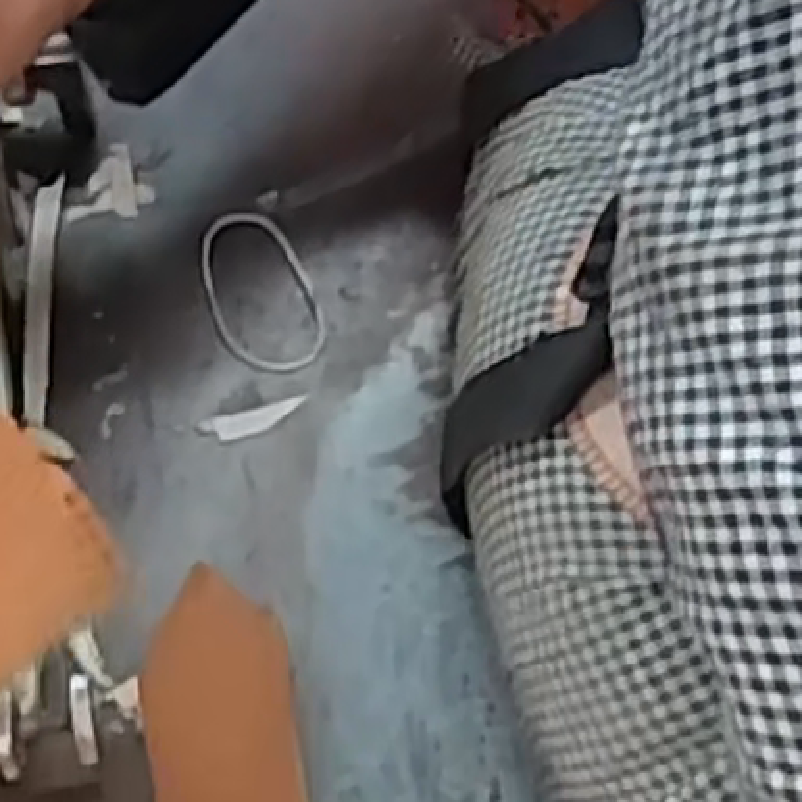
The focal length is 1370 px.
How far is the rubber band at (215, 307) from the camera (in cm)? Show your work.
Endpoints: (225, 213), (291, 376)
Real span: about 6.2 cm
Span in pixels = sqrt((291 - 225)^2 + (376 - 213)^2) = 176 px
Depth = focal length * real span / span in pixels = 1370 * 6.2 / 176 = 48.3 cm
